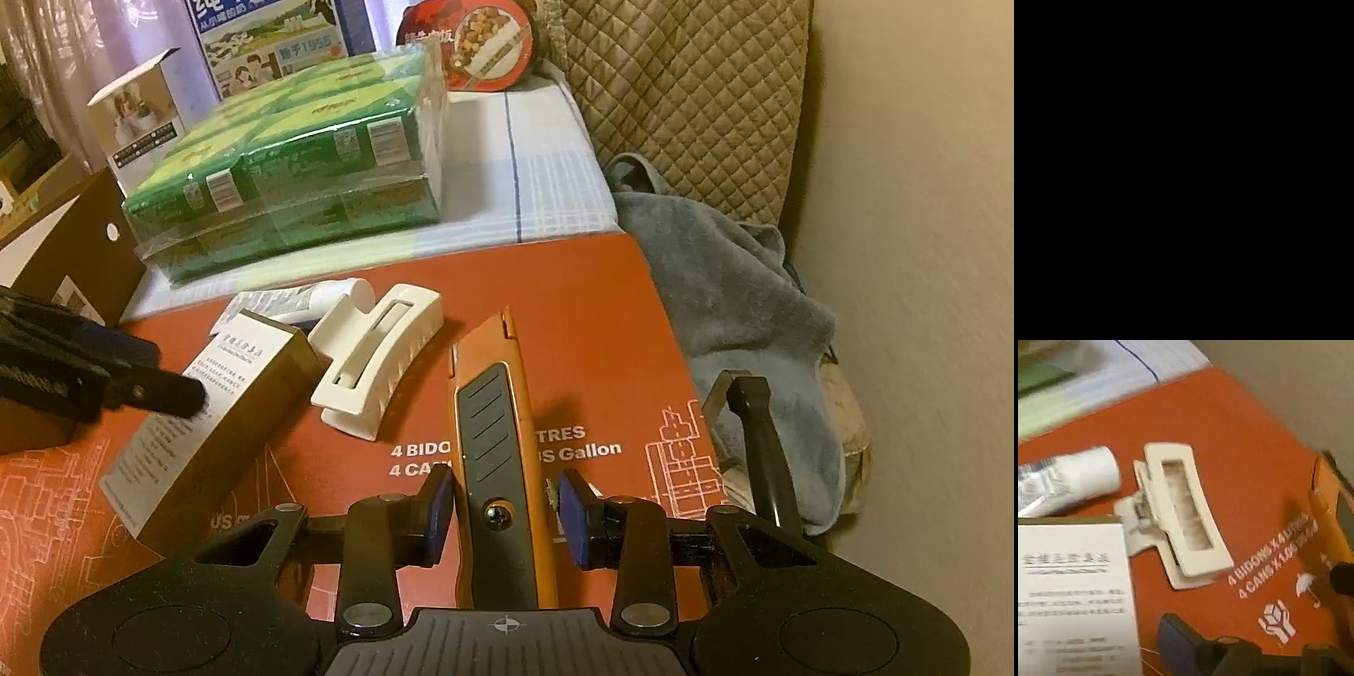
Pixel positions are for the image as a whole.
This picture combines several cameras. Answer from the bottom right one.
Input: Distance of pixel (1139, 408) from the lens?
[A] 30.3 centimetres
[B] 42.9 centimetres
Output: [A] 30.3 centimetres
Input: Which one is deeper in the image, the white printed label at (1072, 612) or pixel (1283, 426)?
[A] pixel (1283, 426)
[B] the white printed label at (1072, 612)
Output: [A] pixel (1283, 426)
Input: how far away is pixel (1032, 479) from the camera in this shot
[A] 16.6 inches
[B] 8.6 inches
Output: [B] 8.6 inches
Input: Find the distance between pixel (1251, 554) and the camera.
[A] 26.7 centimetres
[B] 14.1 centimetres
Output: [A] 26.7 centimetres
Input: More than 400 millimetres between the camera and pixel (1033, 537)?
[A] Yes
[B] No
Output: [B] No
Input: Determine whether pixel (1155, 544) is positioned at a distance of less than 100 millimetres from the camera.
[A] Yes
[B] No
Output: [B] No
